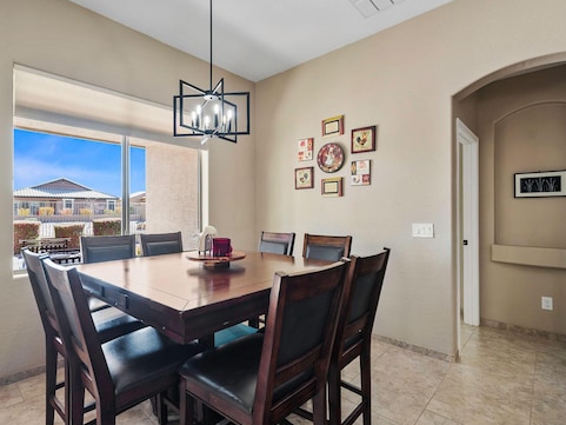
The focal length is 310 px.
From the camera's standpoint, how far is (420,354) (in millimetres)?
2732

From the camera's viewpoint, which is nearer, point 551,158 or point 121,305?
point 121,305

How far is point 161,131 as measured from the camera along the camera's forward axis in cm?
327

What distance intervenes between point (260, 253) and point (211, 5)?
6.75ft

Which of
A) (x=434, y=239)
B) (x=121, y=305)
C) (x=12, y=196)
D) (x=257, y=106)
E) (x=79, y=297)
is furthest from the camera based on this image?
(x=257, y=106)

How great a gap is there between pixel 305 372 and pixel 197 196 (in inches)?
111

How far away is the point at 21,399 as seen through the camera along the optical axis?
1889 millimetres

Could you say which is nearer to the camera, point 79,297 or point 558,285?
point 79,297

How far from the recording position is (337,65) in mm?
3345

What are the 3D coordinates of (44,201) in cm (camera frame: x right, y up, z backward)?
(-212, 9, -258)

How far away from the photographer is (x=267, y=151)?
397 centimetres

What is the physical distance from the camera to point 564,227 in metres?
3.09

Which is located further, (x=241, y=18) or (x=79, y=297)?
(x=241, y=18)

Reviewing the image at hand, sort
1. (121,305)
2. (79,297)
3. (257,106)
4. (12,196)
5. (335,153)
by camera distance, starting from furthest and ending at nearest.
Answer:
(257,106)
(335,153)
(12,196)
(121,305)
(79,297)

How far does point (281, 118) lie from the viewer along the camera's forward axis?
382cm

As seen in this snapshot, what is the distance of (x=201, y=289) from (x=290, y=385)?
1.78 feet

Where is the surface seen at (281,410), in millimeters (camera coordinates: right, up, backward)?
(-9, -716, -1099)

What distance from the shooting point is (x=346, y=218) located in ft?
10.6

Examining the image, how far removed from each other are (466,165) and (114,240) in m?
3.49

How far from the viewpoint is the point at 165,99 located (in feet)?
10.1

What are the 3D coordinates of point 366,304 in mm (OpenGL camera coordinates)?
(426, -479, -1620)

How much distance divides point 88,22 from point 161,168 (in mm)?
1473

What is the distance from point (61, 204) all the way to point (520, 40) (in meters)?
3.97
